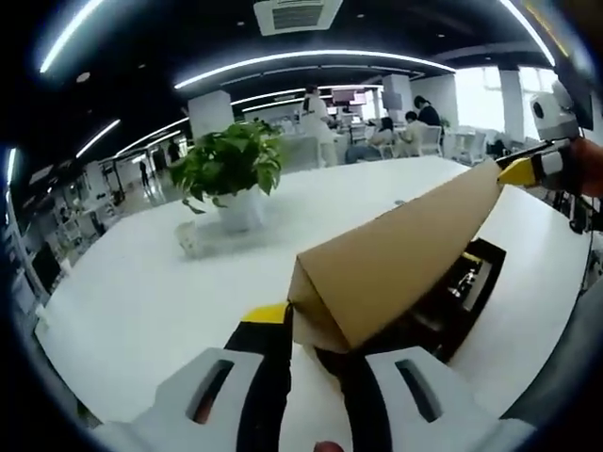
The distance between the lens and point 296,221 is 23 inches.
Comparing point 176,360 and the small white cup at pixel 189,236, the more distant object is the small white cup at pixel 189,236.
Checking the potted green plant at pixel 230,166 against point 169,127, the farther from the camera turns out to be point 169,127.
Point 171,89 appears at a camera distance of 121 inches.
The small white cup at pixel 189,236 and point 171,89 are 195 inches apart.
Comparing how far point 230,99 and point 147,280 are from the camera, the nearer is point 147,280.
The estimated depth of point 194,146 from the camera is 17 inches.
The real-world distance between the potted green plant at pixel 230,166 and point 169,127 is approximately 233 inches.
